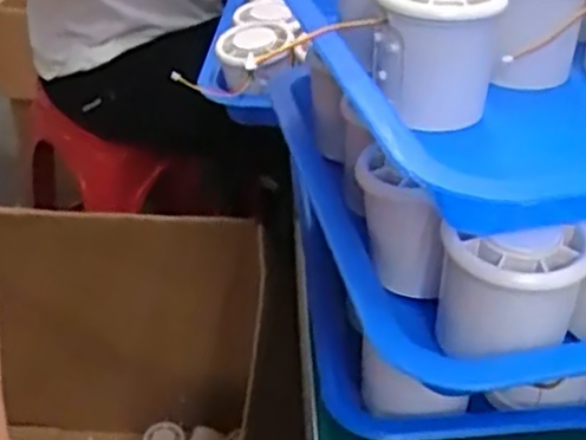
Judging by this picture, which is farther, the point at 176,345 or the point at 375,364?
the point at 176,345

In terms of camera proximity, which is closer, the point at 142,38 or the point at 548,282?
the point at 548,282

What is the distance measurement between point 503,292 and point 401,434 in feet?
0.294

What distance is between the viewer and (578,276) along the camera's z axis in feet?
0.976

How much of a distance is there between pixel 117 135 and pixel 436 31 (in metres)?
0.823

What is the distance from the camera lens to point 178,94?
3.337ft

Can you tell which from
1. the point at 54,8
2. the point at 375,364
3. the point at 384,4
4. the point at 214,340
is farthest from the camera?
the point at 214,340

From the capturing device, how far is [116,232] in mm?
1201

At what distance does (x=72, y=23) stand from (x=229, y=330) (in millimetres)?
467

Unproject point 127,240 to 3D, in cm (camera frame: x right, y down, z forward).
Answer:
(-23.6, 2.9, 119.5)

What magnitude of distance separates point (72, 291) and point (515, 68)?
3.310ft

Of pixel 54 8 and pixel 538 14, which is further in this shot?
pixel 54 8

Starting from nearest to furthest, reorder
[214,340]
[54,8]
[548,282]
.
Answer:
1. [548,282]
2. [54,8]
3. [214,340]

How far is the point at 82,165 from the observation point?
1.246 m

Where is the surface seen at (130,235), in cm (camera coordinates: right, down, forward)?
(-22.9, 2.2, 118.7)

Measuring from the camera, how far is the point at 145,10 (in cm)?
106.5

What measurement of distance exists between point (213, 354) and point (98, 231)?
0.796ft

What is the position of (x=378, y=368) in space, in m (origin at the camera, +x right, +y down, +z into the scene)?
(0.042, 0.073, 0.410)

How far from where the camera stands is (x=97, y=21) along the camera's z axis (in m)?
1.041

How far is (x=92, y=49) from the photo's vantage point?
1.058 meters

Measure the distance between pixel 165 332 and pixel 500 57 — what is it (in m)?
0.945

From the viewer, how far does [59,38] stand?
107.9 centimetres

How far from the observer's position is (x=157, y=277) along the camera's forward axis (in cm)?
119.5
